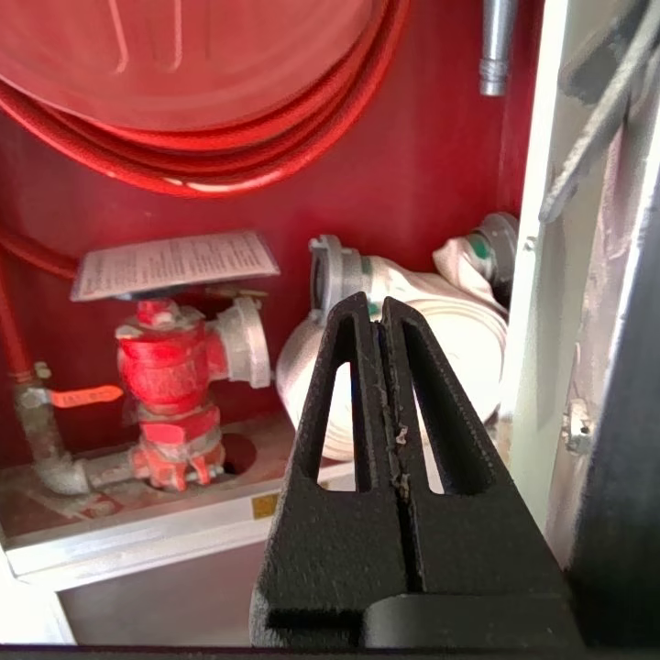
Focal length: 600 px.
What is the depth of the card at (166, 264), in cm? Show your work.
Real size ≈ 20.0 cm
Edge pixels: (76, 277), (268, 250)
Size in pixels = √((268 - 76)² + (277 - 250)²) = 194 px
Depth = focal length × real size / size in pixels = 600 × 20.0 / 194 = 61.9 cm
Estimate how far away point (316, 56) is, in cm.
50.2
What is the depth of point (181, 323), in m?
0.652
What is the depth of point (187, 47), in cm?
48.2
